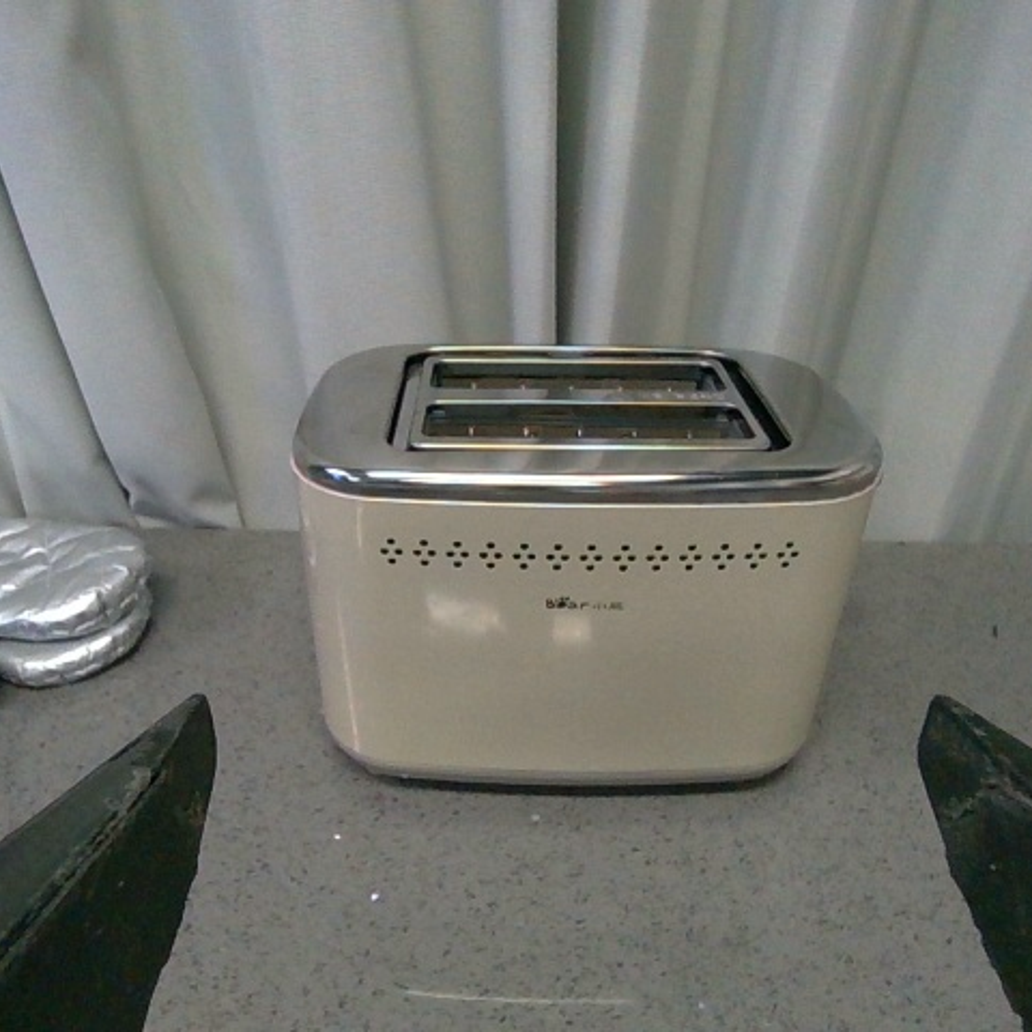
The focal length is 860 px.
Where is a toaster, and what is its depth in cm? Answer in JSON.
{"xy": [581, 553], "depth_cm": 34.1}
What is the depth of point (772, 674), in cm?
37.7
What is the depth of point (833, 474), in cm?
33.6
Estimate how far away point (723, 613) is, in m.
0.358
